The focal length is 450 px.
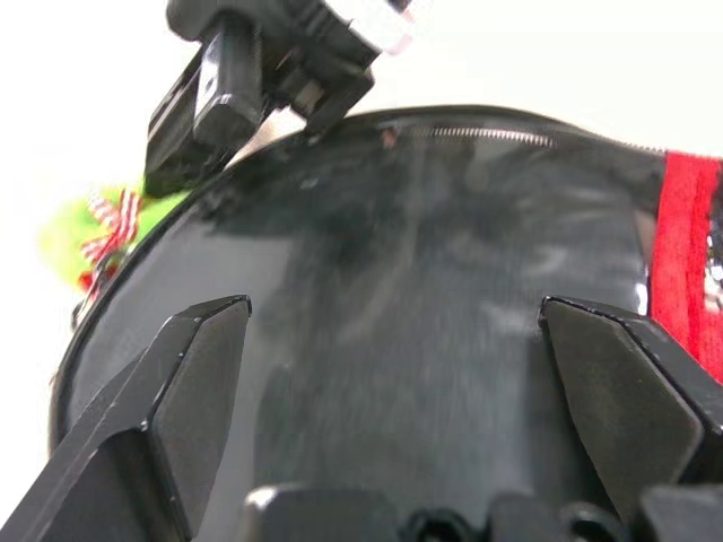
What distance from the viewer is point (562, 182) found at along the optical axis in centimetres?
13.7

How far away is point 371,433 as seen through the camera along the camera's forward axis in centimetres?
10.7

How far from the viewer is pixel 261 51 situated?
13.8 centimetres

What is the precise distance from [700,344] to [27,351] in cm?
20.4

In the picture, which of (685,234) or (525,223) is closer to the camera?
(685,234)

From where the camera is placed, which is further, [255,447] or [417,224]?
[417,224]

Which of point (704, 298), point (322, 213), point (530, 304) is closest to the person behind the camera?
point (704, 298)

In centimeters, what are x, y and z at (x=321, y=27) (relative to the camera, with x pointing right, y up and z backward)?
(-1.1, 7.2, -12.9)

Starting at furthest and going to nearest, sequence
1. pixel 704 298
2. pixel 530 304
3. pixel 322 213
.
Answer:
pixel 322 213 > pixel 530 304 > pixel 704 298

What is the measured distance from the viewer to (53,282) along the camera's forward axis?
0.186 meters

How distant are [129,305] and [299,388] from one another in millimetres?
86

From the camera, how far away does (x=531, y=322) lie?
4.48 inches

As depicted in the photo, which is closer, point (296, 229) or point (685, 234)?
point (685, 234)

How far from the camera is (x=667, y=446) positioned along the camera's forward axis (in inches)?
2.59

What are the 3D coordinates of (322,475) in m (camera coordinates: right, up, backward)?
(-0.009, -0.047, -0.102)

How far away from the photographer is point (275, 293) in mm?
151

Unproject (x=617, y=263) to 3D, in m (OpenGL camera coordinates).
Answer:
(0.061, 0.002, -0.105)

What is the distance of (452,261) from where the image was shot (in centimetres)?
13.4

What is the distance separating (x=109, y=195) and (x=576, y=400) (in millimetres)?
198

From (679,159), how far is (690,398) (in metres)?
0.078

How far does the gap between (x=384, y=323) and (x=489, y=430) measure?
40 mm

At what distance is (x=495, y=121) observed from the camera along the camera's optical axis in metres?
0.157
